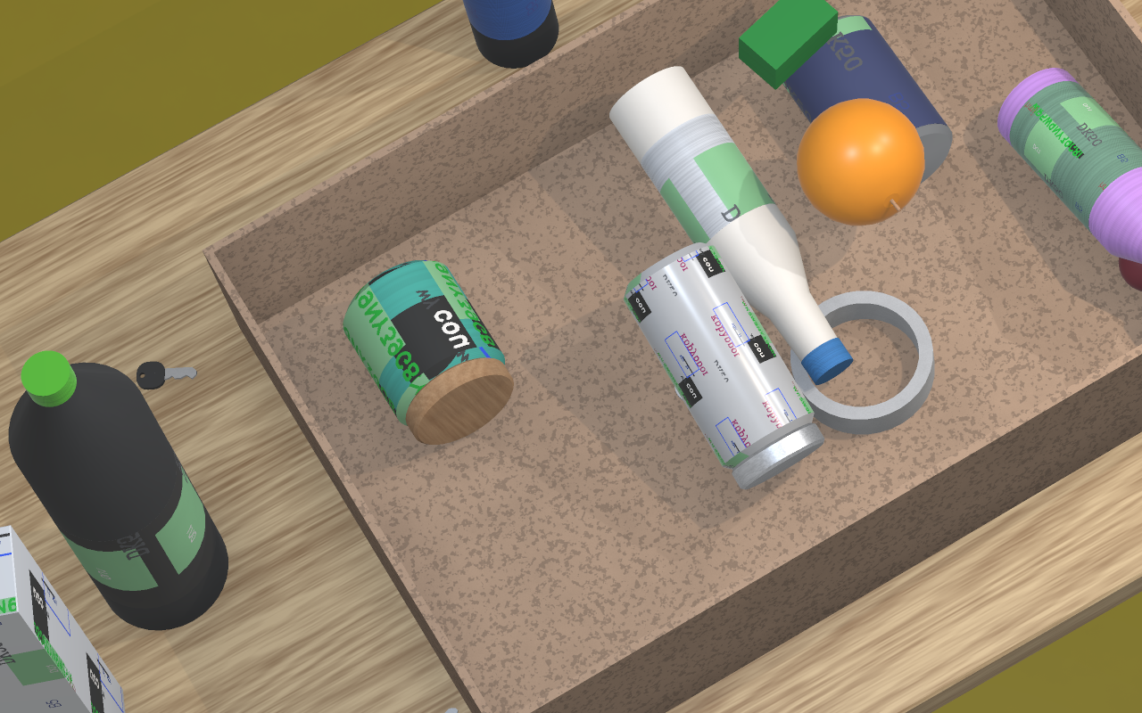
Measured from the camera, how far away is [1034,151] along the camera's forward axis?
2.534 meters

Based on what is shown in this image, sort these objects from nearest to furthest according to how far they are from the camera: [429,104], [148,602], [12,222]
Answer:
1. [148,602]
2. [429,104]
3. [12,222]

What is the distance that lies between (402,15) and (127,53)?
259 mm

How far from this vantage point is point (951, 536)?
2.486 meters

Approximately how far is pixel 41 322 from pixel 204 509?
23.4 centimetres

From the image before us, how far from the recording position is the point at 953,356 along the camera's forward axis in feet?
8.370

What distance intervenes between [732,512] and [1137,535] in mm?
265

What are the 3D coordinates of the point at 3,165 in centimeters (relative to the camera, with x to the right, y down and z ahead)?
(-51.9, -17.5, 350.4)

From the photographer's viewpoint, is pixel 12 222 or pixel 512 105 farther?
pixel 12 222

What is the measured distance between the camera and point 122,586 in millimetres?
2477

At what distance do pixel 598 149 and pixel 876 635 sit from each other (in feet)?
1.348

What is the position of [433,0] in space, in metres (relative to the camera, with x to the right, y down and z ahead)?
(-0.127, -0.327, 3.519)

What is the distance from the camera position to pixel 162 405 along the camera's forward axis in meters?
2.617

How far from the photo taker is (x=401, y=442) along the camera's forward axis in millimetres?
2578

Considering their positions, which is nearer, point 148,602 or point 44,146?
point 148,602

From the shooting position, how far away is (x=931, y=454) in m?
2.523

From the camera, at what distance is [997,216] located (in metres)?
2.591
